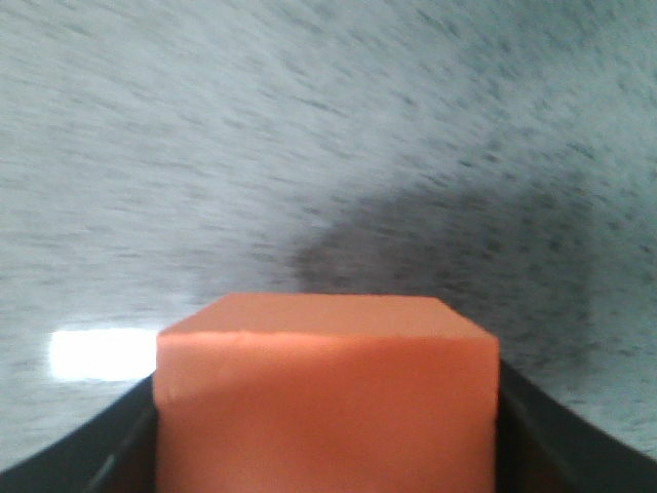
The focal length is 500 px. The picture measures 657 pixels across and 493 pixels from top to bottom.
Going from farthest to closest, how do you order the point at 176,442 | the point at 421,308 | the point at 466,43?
1. the point at 466,43
2. the point at 421,308
3. the point at 176,442

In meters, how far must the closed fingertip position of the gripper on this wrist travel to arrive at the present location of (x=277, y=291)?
0.062

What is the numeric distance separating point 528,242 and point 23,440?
18.9 centimetres

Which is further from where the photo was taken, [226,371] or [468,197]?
[468,197]

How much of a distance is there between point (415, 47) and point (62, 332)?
0.155m

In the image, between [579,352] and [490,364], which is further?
[579,352]

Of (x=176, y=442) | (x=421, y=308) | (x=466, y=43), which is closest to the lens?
(x=176, y=442)

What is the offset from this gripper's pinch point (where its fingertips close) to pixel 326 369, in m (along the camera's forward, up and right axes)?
(-0.034, 0.010, -0.003)

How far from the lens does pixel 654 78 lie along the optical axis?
0.164 m

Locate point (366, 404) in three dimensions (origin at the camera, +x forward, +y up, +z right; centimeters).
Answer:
(8.3, -2.8, 0.7)

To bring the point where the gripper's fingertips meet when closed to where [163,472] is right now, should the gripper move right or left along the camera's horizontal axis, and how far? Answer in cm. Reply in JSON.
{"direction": "left", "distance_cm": 2.9}

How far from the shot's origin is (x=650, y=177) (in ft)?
0.543

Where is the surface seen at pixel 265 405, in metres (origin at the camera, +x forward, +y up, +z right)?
(0.083, -0.028, -0.010)

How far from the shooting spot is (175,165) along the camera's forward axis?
0.174m

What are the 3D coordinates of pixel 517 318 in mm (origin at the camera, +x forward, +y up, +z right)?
(170, -28, 64)

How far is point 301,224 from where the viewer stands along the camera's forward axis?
173 millimetres

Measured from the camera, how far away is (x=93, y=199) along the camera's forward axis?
0.577 ft

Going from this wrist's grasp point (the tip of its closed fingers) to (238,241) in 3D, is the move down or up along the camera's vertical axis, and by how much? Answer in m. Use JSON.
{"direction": "up", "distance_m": 0.029}

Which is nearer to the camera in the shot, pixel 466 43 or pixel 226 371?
pixel 226 371

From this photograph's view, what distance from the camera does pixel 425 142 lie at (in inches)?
6.65

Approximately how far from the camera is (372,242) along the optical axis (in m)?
0.172

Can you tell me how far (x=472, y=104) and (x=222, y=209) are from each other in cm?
9.1

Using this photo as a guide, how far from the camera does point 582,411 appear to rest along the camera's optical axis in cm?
17.1

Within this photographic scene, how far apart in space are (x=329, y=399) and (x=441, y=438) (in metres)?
0.018

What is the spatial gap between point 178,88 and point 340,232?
0.241ft

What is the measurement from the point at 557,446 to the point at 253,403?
0.045 metres

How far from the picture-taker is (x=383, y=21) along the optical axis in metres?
0.168
